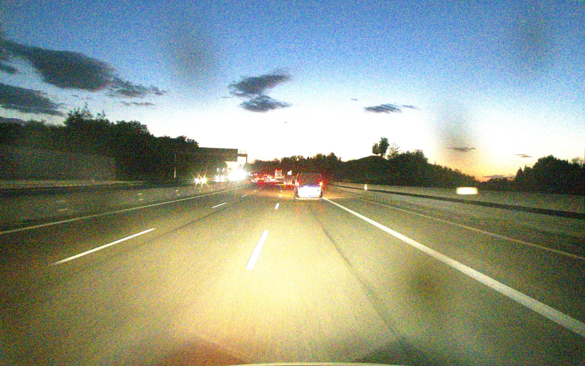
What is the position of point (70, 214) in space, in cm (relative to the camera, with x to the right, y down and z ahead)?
(-927, 135, 2011)

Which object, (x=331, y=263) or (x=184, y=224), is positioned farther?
(x=184, y=224)

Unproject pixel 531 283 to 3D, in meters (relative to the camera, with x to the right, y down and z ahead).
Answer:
(3.60, 1.51, 7.56)

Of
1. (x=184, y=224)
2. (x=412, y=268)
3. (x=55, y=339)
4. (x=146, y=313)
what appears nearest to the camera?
(x=55, y=339)

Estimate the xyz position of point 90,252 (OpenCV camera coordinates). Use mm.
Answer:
(-4335, 1454, 10341)

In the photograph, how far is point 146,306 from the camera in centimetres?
608

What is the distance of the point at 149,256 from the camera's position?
9925 millimetres

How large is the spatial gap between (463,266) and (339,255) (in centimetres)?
255

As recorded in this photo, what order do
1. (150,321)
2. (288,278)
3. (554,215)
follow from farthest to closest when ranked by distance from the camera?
1. (554,215)
2. (288,278)
3. (150,321)

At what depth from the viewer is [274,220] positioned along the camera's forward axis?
754 inches

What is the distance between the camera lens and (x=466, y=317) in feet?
18.4

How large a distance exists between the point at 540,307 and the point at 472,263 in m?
3.36

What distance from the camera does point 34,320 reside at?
544cm

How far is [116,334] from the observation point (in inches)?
197

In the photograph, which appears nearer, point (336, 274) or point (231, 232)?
point (336, 274)

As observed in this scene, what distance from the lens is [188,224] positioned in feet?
55.8

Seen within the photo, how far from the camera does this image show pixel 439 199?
21.5 m

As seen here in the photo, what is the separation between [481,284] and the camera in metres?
7.48

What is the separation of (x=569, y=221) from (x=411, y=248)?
3846mm

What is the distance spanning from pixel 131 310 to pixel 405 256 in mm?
6001

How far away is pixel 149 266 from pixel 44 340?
4.14 meters

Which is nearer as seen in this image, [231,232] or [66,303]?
[66,303]

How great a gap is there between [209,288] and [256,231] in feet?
25.4
